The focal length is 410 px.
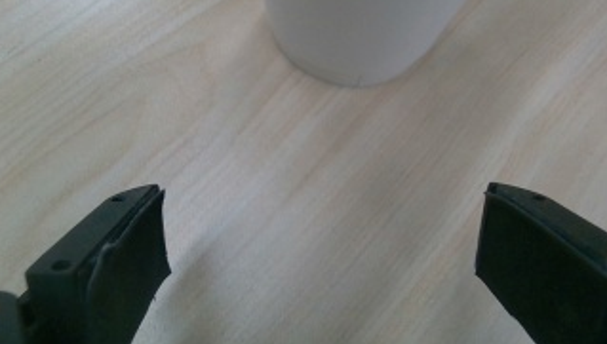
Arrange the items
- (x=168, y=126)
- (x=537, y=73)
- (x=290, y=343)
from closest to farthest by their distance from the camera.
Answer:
(x=290, y=343)
(x=168, y=126)
(x=537, y=73)

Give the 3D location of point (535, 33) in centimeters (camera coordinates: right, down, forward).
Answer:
(9.2, -5.5, 16.9)

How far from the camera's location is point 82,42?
0.150 metres

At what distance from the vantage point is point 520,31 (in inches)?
6.66

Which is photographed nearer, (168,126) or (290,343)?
(290,343)

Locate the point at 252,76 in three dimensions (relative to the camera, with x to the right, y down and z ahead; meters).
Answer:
(-0.019, -0.035, 0.151)

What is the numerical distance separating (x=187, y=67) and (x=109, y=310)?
0.337 ft

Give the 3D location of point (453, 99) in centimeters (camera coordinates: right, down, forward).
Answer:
(5.5, -2.7, 15.5)

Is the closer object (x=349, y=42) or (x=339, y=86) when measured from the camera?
(x=349, y=42)

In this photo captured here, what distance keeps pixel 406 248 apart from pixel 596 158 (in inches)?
3.11

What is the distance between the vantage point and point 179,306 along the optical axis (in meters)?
0.121

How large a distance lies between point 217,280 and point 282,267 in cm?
2.0

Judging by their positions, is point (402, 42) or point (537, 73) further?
point (537, 73)

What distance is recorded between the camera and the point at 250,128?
144mm

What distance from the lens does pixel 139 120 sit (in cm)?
14.1

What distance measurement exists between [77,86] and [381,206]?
0.376 ft

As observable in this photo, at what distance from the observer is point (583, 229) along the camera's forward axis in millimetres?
75

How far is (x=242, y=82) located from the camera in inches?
5.90

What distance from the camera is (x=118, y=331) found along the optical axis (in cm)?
7.2

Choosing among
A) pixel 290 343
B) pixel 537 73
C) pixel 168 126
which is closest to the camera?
pixel 290 343

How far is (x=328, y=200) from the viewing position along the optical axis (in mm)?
137

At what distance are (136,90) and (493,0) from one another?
0.146 meters

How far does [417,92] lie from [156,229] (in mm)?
108
